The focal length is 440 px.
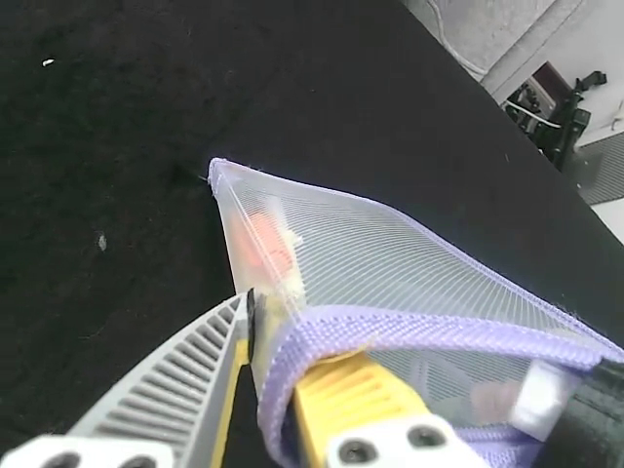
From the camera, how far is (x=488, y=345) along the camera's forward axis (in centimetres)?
11.3

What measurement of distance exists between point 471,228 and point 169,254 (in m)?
0.25

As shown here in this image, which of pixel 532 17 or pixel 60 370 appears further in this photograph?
pixel 532 17

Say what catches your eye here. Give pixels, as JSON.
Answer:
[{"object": "pouch", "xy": [409, 283]}]

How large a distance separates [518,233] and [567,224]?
7.0cm

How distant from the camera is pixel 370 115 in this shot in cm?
36.0

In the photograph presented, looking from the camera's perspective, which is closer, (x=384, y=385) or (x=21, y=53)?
(x=384, y=385)

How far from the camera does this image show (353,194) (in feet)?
1.10

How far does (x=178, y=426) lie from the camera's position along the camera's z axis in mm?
84

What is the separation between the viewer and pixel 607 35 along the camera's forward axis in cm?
168.2

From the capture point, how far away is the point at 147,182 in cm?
27.5

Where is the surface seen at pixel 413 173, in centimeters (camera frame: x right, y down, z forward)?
(9.3, -4.5, 36.6)

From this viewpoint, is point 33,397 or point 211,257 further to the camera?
point 211,257

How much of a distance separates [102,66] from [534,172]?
381 millimetres

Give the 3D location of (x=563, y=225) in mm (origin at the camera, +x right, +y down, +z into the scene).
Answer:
(251, -2, 427)

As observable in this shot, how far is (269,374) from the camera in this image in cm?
10.8

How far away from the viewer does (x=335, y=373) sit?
102 mm
